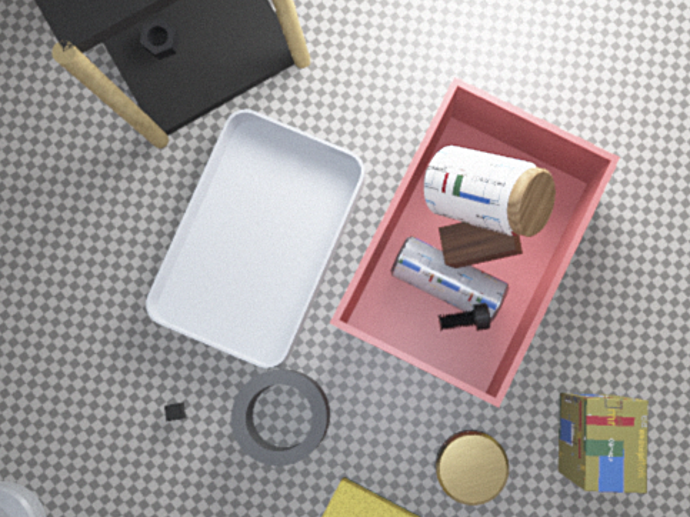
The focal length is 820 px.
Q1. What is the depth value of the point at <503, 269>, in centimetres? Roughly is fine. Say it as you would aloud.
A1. ninety-eight centimetres

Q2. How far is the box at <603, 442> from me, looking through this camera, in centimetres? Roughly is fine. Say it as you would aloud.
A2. eighty-one centimetres

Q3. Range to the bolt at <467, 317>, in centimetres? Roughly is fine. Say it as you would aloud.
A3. ninety-one centimetres

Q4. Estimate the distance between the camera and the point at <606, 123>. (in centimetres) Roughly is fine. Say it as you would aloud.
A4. one hundred centimetres

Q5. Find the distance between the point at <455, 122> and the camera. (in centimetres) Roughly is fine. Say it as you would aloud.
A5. one hundred one centimetres

